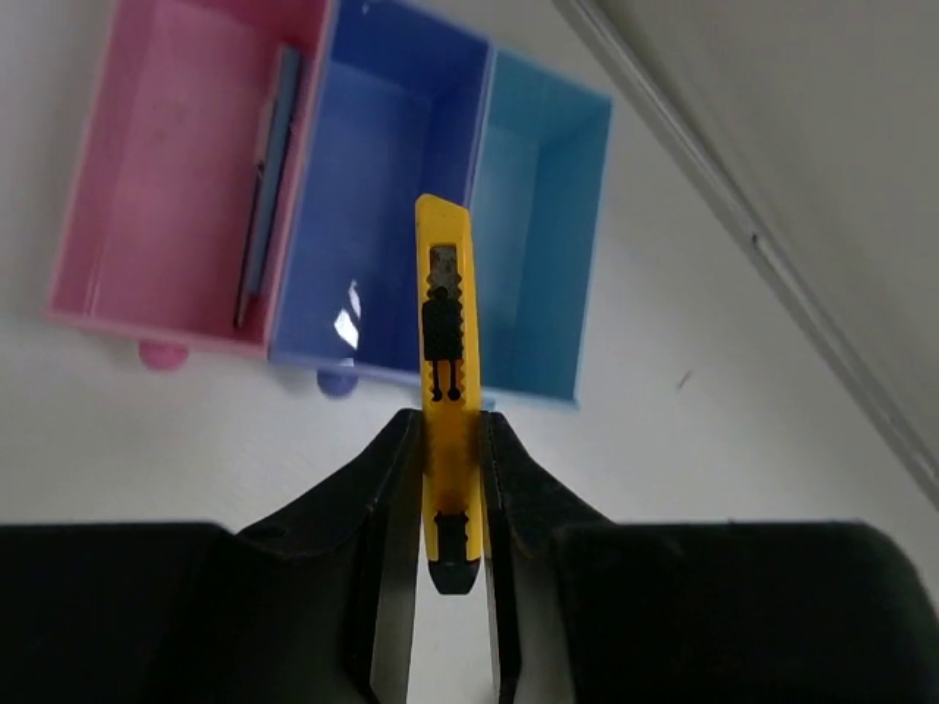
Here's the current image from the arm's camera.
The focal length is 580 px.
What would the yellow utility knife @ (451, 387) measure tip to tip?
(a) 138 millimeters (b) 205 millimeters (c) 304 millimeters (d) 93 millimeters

d

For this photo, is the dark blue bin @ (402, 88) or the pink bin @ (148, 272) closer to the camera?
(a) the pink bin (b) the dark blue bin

a

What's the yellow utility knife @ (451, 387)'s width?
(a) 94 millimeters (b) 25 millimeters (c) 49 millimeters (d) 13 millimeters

d

